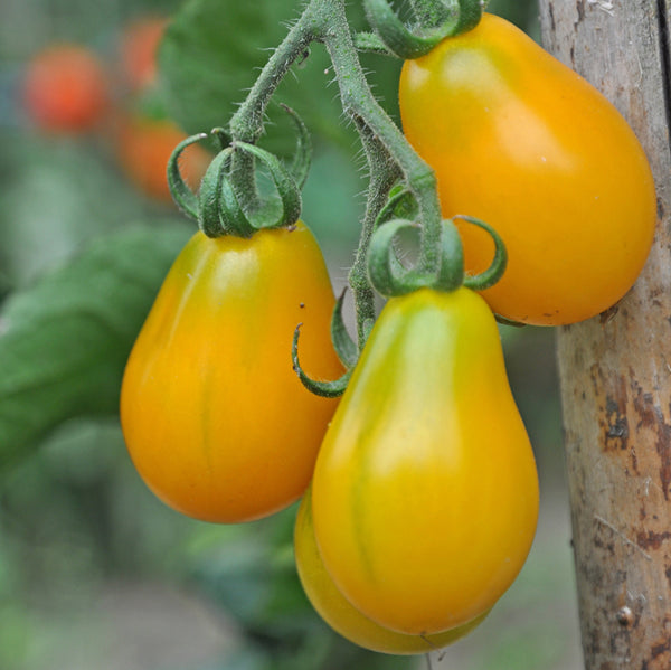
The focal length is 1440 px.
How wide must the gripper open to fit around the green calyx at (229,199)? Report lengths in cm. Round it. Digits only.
2
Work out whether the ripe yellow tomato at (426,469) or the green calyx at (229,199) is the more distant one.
green calyx
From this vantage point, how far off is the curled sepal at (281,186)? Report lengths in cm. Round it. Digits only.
21
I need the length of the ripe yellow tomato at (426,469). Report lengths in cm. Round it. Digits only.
4
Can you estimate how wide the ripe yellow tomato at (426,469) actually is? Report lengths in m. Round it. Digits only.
0.03
